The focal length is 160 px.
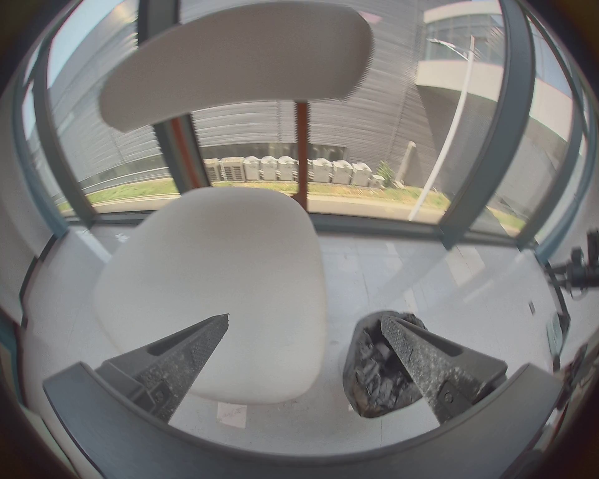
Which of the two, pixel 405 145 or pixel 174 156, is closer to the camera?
pixel 174 156

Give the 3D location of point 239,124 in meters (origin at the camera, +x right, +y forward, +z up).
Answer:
(-0.250, 0.566, 0.481)

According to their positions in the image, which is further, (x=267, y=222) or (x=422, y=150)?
(x=422, y=150)

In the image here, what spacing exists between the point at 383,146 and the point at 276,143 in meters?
0.470

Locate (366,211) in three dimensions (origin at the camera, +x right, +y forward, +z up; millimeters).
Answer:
(393, 899, 163)

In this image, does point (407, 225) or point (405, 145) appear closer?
point (405, 145)

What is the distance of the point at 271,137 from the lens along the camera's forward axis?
0.616m

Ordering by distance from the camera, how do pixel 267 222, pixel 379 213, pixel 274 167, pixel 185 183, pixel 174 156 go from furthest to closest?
pixel 379 213
pixel 274 167
pixel 185 183
pixel 174 156
pixel 267 222

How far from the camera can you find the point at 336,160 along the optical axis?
690 millimetres

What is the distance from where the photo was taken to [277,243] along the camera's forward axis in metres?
0.250

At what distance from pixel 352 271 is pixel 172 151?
2.961 feet

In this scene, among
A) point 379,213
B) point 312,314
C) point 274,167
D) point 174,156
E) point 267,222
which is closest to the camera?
point 312,314

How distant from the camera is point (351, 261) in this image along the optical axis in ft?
2.474

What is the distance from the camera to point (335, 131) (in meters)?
0.586

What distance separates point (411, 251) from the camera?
81.3cm

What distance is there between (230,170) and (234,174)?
3.0 centimetres

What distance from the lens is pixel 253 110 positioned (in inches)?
20.73

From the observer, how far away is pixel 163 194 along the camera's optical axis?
87.3cm

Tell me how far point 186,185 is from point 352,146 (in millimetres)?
739

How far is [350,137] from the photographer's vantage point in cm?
60.1

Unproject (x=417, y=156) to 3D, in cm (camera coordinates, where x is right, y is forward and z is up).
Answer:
(56.5, 61.9, 39.8)

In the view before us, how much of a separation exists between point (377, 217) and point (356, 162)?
0.373 meters

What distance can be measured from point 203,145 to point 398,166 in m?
0.931
